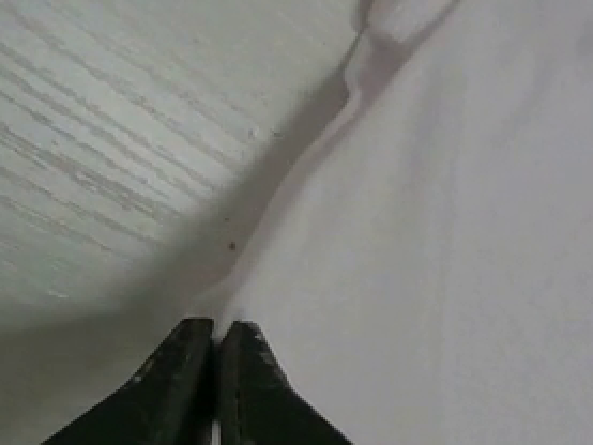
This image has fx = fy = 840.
nearer to lens (point (525, 341) / point (266, 146)): point (266, 146)
estimated depth of point (591, 50): 0.216 m
point (99, 206) camera distance: 0.141 m
point (332, 373) camera depth: 0.177 m
distance between point (525, 341) and point (266, 146): 0.096 m
spatial distance point (99, 206) to point (332, 373): 0.064 m
point (204, 401) z-depth: 0.123 m
point (568, 328) camera depth: 0.227 m
